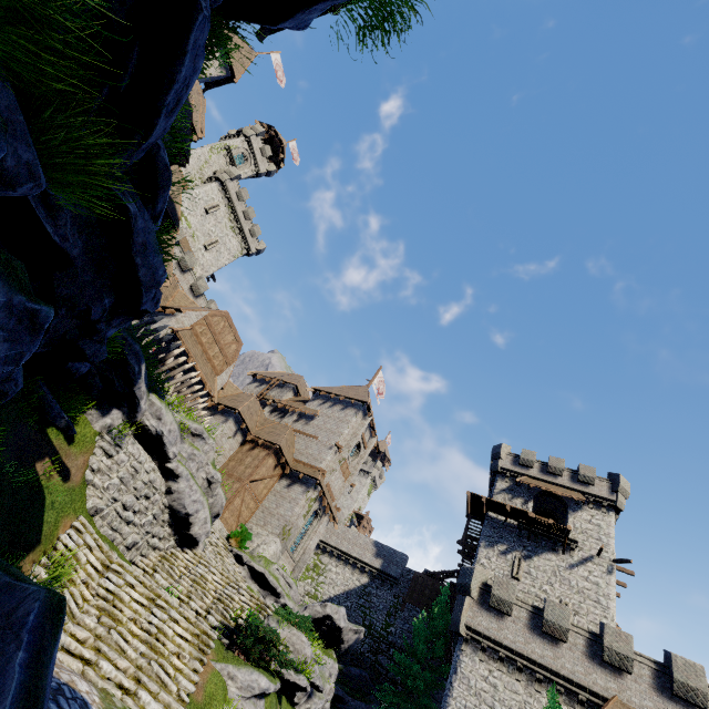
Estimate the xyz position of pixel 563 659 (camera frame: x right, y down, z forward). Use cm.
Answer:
(1177, 1721, 1998)

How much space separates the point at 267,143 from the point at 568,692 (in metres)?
71.3

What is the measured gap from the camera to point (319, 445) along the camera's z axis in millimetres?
31828

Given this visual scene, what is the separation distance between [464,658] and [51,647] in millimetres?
24602

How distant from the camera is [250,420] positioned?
29859 mm

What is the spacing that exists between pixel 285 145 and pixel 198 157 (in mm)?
17415

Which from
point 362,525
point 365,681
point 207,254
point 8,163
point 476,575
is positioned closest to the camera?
point 8,163

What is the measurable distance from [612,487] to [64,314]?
133 ft

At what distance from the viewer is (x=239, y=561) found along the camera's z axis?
2255 cm

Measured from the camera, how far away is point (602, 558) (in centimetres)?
2847

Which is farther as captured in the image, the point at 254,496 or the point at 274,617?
the point at 254,496

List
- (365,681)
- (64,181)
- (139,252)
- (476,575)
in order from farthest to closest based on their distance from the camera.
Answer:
(365,681), (476,575), (139,252), (64,181)

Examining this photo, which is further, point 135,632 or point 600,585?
point 600,585

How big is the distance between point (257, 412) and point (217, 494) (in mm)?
14235

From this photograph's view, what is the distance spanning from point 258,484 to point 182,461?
13.6 meters

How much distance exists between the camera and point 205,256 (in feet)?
152

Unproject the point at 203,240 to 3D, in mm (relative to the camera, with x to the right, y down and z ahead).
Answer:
(-19449, -14604, 45594)

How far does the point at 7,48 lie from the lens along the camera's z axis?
2.61m

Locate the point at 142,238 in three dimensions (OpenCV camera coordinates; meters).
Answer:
(-3.66, -2.00, 6.11)

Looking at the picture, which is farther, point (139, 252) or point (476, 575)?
point (476, 575)

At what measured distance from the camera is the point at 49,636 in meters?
4.15

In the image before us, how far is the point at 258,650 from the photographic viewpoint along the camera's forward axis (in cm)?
1307

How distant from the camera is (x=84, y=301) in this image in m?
6.26
